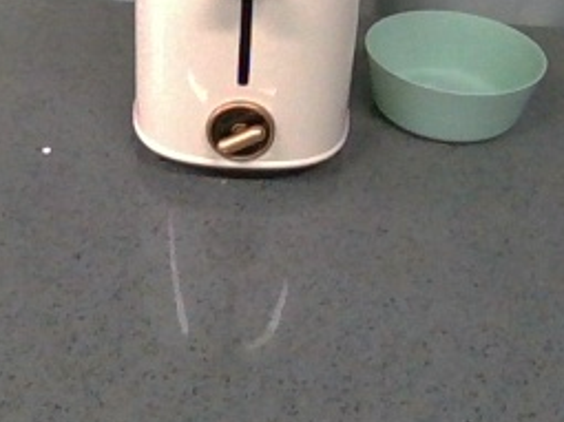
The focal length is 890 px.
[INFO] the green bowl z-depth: 0.556 m
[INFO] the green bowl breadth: 0.112 m
